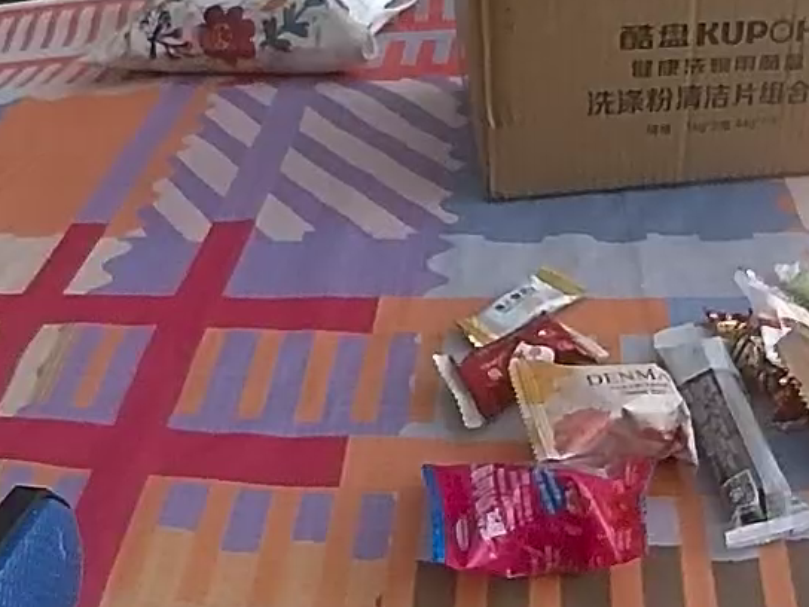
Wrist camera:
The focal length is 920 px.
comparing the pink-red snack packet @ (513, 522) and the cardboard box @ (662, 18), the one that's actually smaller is the pink-red snack packet.
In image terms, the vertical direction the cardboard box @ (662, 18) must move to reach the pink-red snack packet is down.
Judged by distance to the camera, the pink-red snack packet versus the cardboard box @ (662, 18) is closer.
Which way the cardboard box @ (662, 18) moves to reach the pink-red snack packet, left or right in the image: left.
